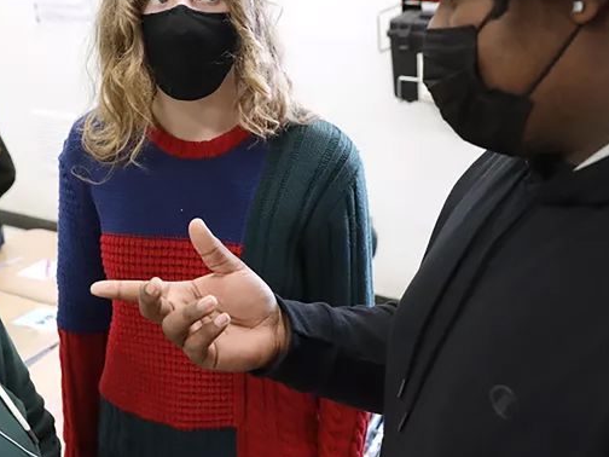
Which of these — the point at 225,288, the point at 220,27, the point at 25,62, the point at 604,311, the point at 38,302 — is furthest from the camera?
the point at 25,62

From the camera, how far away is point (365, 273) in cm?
157

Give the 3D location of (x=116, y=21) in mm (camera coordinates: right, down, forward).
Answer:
(-299, -327, 1495)

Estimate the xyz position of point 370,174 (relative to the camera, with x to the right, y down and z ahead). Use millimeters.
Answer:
(281, -223, 3933)

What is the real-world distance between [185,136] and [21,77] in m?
3.60

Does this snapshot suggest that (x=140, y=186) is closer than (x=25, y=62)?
Yes

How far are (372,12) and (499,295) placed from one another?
3.05 metres

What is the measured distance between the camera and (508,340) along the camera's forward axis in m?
0.74

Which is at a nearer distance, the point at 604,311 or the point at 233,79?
the point at 604,311

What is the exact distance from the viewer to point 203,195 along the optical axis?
1479 millimetres

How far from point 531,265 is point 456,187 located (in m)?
0.32

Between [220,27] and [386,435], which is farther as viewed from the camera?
[220,27]

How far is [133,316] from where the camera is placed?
1.52m

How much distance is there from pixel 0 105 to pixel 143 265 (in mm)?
3786

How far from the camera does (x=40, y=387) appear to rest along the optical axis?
7.97 feet

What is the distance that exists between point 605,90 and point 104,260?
3.38 feet

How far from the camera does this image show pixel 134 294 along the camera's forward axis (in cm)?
116

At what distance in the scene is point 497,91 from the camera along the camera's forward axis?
76 centimetres

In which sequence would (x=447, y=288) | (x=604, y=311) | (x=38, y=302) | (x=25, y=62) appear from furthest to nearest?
(x=25, y=62) → (x=38, y=302) → (x=447, y=288) → (x=604, y=311)

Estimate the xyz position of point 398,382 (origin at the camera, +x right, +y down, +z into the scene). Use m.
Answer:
(0.10, 0.17, 0.97)

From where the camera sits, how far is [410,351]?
92cm

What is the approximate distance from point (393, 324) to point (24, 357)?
5.87ft

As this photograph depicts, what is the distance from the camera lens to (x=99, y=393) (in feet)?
5.49
